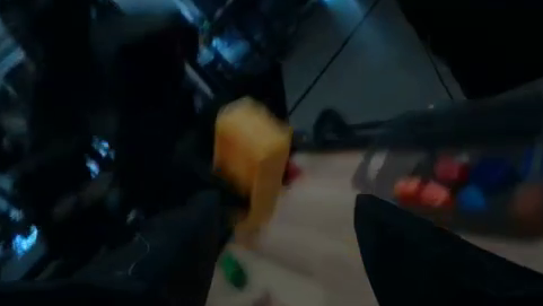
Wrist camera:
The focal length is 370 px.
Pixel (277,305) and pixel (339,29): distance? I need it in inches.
150.8
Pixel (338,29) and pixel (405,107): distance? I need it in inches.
84.5
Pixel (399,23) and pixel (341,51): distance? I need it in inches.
23.6
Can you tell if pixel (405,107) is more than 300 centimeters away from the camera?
No
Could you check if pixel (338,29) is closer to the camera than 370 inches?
Yes
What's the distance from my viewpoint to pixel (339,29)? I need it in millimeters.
3952
